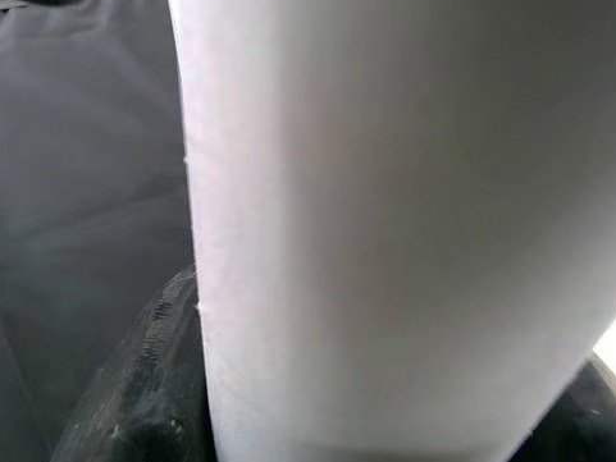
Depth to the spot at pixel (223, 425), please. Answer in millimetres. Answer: 65 mm
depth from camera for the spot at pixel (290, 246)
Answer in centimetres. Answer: 5.7 cm
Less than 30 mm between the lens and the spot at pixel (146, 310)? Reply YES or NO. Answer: NO
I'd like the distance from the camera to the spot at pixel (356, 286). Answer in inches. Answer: 2.3 in
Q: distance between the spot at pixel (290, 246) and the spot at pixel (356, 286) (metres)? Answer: 0.008 m
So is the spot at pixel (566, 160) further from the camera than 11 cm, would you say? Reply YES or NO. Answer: NO
